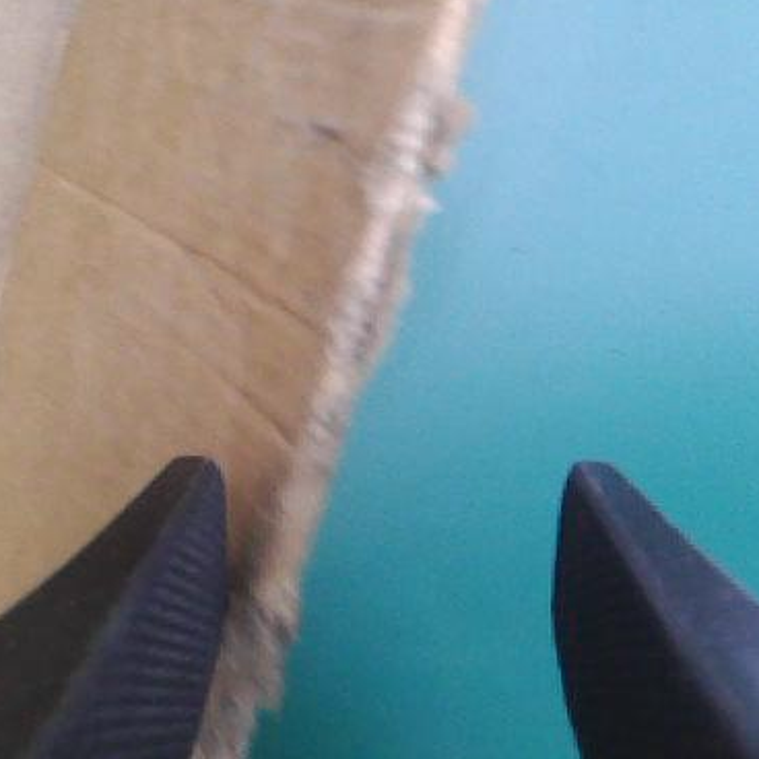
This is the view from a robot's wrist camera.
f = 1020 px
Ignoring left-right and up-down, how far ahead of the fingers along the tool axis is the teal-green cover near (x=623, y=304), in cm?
About 11.3 cm

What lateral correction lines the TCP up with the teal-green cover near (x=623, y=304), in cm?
Right by 5.4 cm

